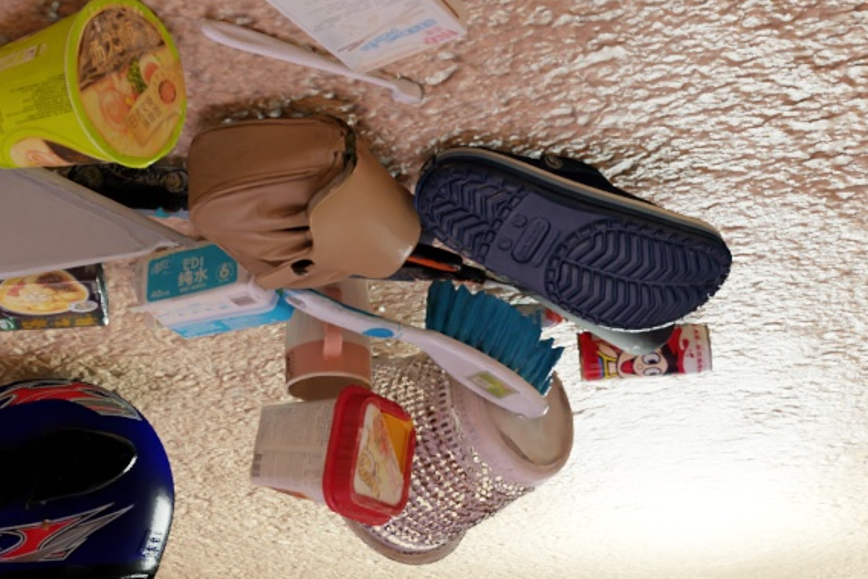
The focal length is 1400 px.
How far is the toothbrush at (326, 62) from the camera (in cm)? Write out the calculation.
Edge pixels: (201, 25), (424, 96)
Actual span parallel to the image plane: about 16.1 cm
Span in the image = sqrt((424 - 201)^2 + (96 - 25)^2) = 234 px
Distance from the camera = focal length * actual span / span in the image = 1400 * 16.1 / 234 = 96.3 cm
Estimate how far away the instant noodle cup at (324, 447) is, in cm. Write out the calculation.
Edge pixels: (253, 453), (414, 453)
Actual span parallel to the image plane: about 14.9 cm
Span in the image = 414 - 253 = 161 px
Distance from the camera = focal length * actual span / span in the image = 1400 * 14.9 / 161 = 129.6 cm
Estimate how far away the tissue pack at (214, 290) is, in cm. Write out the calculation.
Edge pixels: (140, 267), (293, 311)
Actual span parallel to the image plane: about 14.2 cm
Span in the image = sqrt((293 - 140)^2 + (311 - 267)^2) = 159 px
Distance from the camera = focal length * actual span / span in the image = 1400 * 14.2 / 159 = 125.0 cm
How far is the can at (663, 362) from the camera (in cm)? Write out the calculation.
Edge pixels: (578, 357), (711, 347)
Actual span parallel to the image plane: about 13.7 cm
Span in the image = sqrt((711 - 578)^2 + (357 - 347)^2) = 133 px
Distance from the camera = focal length * actual span / span in the image = 1400 * 13.7 / 133 = 144.2 cm
